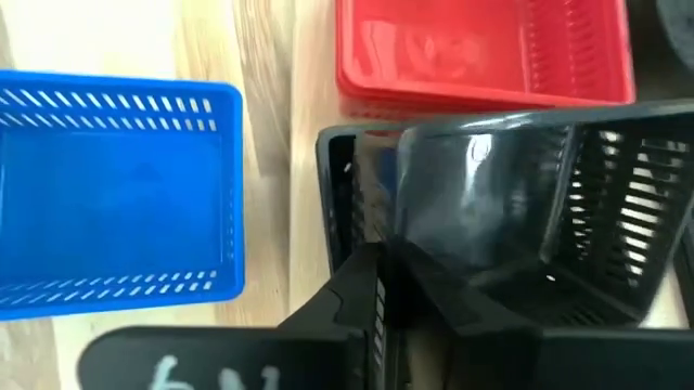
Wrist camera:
pixel of the held black basket - (521,206)
depth to the spot at (161,281) - 20.9 centimetres
red basket position in the image - (483,49)
measured depth of the spot at (293,153) - 20.7 centimetres
